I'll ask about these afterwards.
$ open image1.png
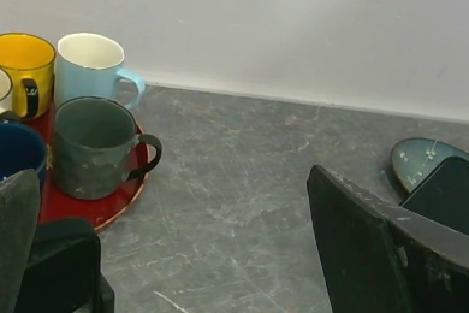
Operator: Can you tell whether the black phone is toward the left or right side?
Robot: right
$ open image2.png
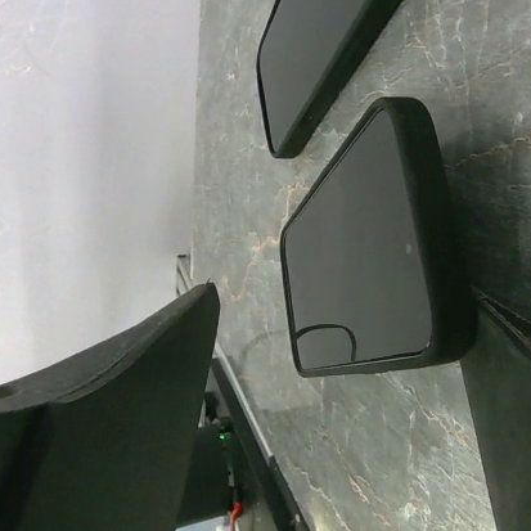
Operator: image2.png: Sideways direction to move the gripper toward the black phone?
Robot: right
